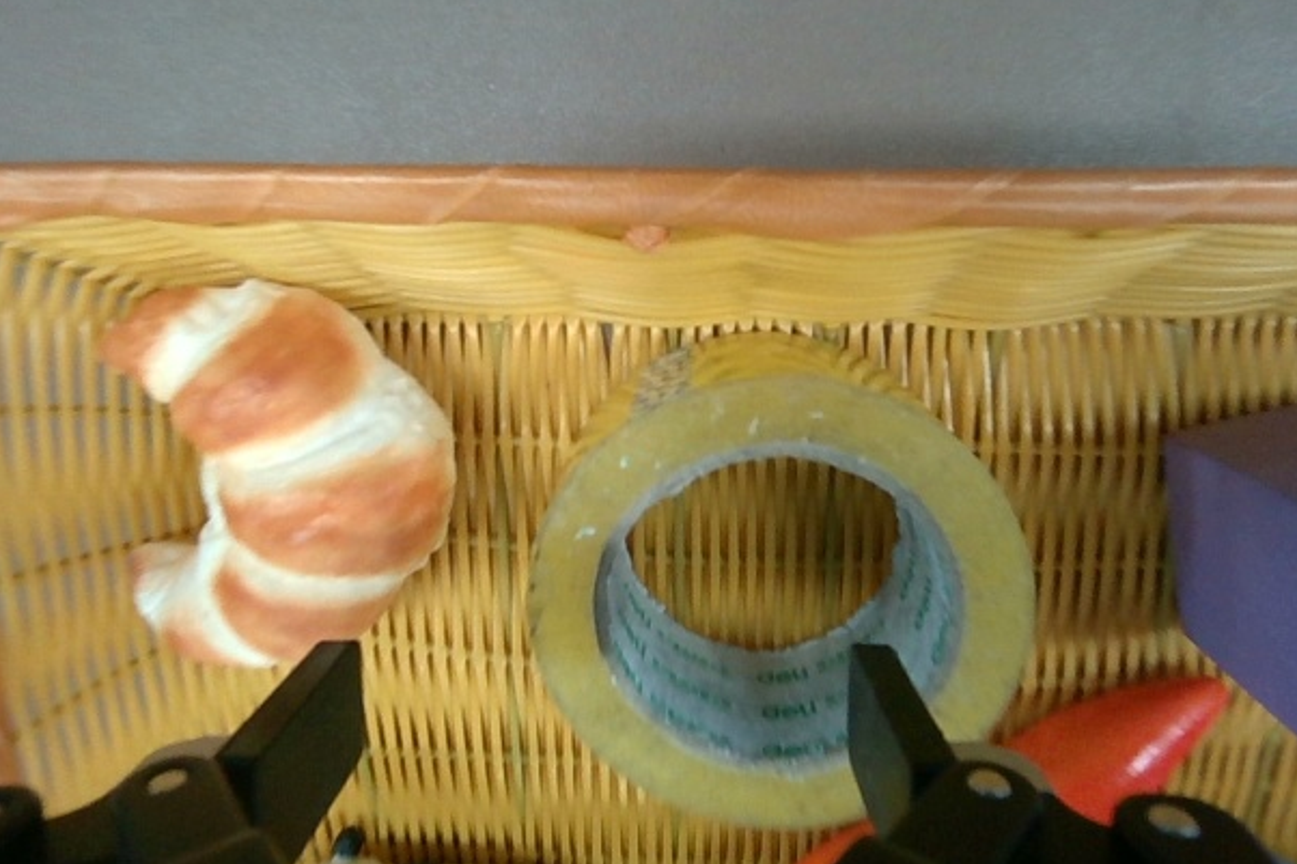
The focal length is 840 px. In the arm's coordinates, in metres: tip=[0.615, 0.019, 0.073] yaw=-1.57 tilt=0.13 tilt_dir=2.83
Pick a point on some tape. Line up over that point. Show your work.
Tape: pixel (587, 649)
Spot straight below the gripper: (622, 595)
Offset right in the picture ~ -0.007 m
Offset up in the picture ~ -0.006 m
Picture right, in the arm's axes = (cos(yaw), sin(yaw)) = (cos(-1.57), sin(-1.57)) = (0.001, -1.000)
Picture up, in the arm's axes = (-sin(yaw), cos(yaw)) = (1.000, 0.001)
Move = offset right * picture right + offset up * picture up = -0.007 * (0.001, -1.000) + (-0.006) * (1.000, 0.001) = (-0.006, 0.007) m
New position = tip + move = (0.615, 0.019) + (-0.006, 0.007) = (0.609, 0.026) m
Distance to move = sqrt((-0.006)**2 + 0.007**2) = 0.009 m
Lined up before moving (within 0.02 m)? 0.009 < 0.02, so yes
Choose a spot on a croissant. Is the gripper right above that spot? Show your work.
Croissant: pixel (287, 464)
Spot straight below the gripper: (622, 595)
Offset right in the picture ~ -0.071 m
Offset up in the picture ~ 0.040 m
Picture right, in the arm's axes = (cos(yaw), sin(yaw)) = (cos(-1.57), sin(-1.57)) = (0.001, -1.000)
Picture up, in the arm's axes = (-sin(yaw), cos(yaw)) = (1.000, 0.001)
Move = offset right * picture right + offset up * picture up = -0.071 * (0.001, -1.000) + 0.040 * (1.000, 0.001) = (0.040, 0.071) m
New position = tip + move = (0.615, 0.019) + (0.040, 0.071) = (0.655, 0.090) m
Distance to move = sqrt(0.040**2 + 0.071**2) = 0.081 m
Lined up (within 0.02 m)? 0.081 >= 0.02, so no
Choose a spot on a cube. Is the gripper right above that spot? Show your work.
Cube: pixel (1265, 563)
Spot straight below the gripper: (622, 595)
Offset right in the picture ~ 0.145 m
Offset up in the picture ~ 0.013 m
Picture right, in the arm's axes = (cos(yaw), sin(yaw)) = (cos(-1.57), sin(-1.57)) = (0.001, -1.000)
Picture up, in the arm's axes = (-sin(yaw), cos(yaw)) = (1.000, 0.001)
Move = offset right * picture right + offset up * picture up = 0.145 * (0.001, -1.000) + 0.013 * (1.000, 0.001) = (0.013, -0.145) m
New position = tip + move = (0.615, 0.019) + (0.013, -0.145) = (0.628, -0.126) m
Distance to move = sqrt(0.013**2 + (-0.145)**2) = 0.146 m
Lined up (within 0.02 m)? 0.146 >= 0.02, so no
